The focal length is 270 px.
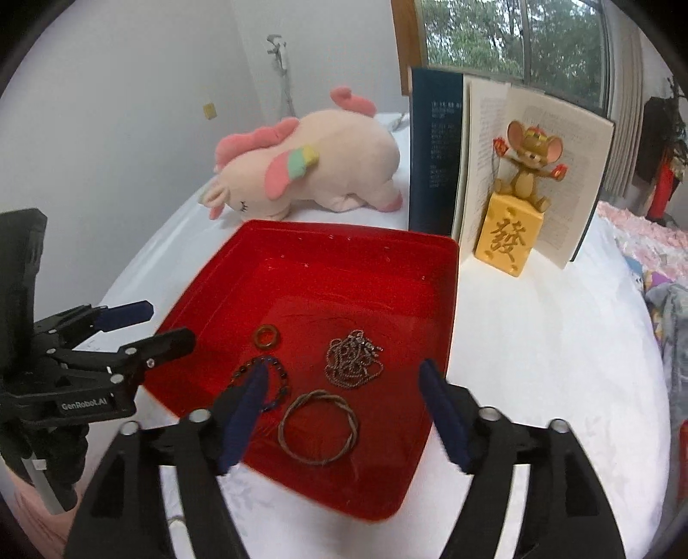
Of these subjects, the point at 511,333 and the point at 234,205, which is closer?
the point at 511,333

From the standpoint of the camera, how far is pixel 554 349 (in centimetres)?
19.9

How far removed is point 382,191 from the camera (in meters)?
0.354

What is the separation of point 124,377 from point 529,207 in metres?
0.356

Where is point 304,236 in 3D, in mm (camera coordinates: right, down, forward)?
(-45, -65, 293)

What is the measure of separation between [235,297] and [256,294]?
0.028 metres

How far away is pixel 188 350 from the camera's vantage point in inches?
5.68

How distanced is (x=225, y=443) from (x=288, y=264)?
29.0cm

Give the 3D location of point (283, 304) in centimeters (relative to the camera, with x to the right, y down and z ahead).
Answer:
(-6.8, 1.3, 29.6)

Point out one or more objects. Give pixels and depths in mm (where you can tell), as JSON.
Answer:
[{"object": "red tray", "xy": [447, 301]}, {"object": "bed", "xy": [537, 344], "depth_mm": 208}]

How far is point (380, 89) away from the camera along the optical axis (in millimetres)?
1270

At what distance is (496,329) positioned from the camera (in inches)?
9.06

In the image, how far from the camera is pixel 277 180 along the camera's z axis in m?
0.308

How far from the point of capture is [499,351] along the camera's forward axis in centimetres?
21.5

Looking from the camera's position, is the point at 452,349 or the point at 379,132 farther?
the point at 379,132

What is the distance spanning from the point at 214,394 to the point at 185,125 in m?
1.403

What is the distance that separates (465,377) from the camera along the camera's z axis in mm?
206

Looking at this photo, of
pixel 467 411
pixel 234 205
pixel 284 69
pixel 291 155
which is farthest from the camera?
pixel 284 69
